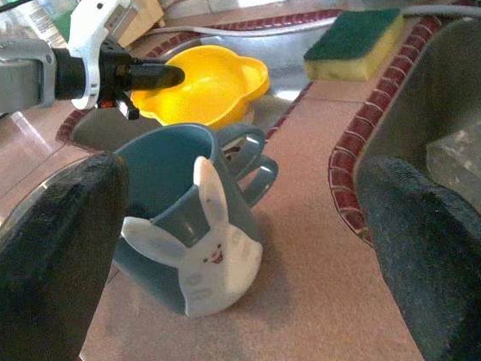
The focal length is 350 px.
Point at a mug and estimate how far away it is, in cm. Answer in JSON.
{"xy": [190, 246], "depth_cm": 15.8}
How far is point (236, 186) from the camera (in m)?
0.183
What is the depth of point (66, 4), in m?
0.594
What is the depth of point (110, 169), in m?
0.088
